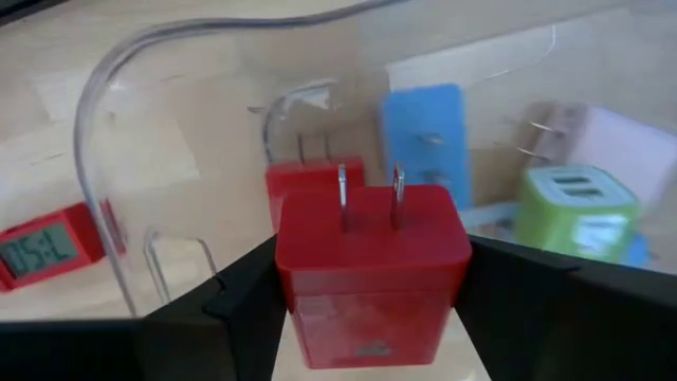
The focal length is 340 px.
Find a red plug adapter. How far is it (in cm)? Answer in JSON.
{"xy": [372, 253], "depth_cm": 7.7}
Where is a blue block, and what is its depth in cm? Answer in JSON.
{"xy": [421, 111], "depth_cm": 11.9}
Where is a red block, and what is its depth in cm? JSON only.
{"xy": [311, 175], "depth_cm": 15.4}
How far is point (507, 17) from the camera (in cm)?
16.3
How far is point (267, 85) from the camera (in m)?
0.176
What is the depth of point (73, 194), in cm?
19.7
